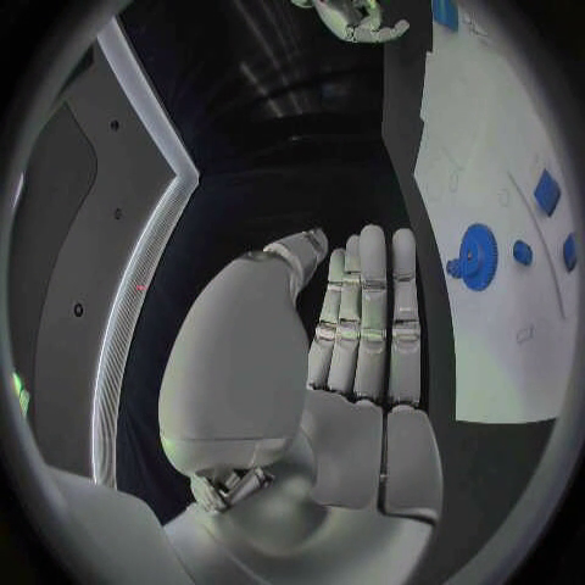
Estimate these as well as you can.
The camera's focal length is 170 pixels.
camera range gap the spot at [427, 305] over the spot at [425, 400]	52 millimeters
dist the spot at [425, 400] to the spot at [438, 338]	102 millimeters
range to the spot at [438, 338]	232 millimeters
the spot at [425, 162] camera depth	228 millimeters
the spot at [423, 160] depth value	236 millimeters
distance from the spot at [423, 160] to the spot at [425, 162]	14 millimeters
